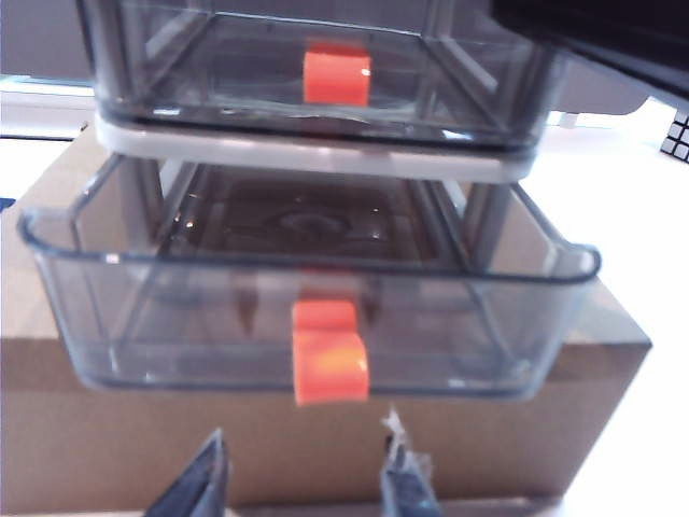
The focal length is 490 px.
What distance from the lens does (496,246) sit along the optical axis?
0.564 feet

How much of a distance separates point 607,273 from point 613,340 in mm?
252

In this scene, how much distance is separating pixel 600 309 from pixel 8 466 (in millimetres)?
229

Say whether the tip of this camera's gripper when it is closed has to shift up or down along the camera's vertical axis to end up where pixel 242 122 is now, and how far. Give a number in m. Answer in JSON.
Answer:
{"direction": "up", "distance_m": 0.075}

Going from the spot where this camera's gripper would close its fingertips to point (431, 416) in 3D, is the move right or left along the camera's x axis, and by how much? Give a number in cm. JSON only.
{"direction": "right", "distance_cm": 3.8}

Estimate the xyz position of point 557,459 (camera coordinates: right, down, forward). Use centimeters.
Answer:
(8.6, 8.4, 20.8)

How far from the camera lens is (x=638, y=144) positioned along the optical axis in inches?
28.23

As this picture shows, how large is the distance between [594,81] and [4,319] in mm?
677

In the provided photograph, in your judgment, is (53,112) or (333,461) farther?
(53,112)

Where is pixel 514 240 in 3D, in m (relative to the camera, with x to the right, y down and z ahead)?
(0.054, -0.006, 0.166)

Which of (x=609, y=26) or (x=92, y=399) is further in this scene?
(x=92, y=399)

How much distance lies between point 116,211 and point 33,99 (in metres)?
0.539

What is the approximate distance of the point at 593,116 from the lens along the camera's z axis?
0.737 meters

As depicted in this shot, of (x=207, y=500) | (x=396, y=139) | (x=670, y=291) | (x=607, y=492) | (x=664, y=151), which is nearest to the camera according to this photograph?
(x=207, y=500)

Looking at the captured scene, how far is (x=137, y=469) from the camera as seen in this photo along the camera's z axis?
18.5 cm

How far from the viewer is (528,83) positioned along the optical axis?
0.138m

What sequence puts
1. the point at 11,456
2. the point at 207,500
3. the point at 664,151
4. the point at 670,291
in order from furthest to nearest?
the point at 664,151, the point at 670,291, the point at 11,456, the point at 207,500

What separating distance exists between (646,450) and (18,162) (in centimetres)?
51.7

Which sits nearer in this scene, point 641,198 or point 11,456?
point 11,456

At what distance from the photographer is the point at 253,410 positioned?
0.174 metres

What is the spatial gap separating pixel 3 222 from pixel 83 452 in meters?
0.095

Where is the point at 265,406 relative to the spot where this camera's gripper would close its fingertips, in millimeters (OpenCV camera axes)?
(-22, 14, 79)

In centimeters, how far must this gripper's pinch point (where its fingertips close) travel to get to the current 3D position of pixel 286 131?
8.3

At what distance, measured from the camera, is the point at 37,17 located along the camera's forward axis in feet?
1.661

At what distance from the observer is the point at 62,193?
216 mm

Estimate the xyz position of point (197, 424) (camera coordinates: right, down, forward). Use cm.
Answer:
(-5.6, 5.9, 17.5)

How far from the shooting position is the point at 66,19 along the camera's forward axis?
51.2cm
